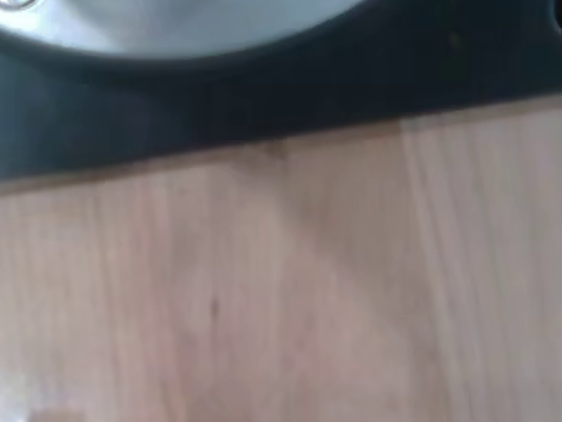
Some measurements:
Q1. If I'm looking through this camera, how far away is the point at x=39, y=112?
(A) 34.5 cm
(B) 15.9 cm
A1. (B)

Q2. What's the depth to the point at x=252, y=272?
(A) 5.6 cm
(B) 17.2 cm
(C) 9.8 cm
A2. (B)

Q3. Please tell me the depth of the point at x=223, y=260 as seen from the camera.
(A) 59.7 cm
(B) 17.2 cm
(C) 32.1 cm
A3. (B)

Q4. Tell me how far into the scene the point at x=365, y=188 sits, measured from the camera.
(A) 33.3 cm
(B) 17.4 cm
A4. (B)

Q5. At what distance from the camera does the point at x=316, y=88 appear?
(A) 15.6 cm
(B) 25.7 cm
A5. (A)

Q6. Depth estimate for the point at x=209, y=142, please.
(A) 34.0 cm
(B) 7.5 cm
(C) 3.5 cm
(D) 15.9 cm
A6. (D)

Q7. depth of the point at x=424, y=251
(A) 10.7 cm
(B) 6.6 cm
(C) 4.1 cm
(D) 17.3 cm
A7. (D)

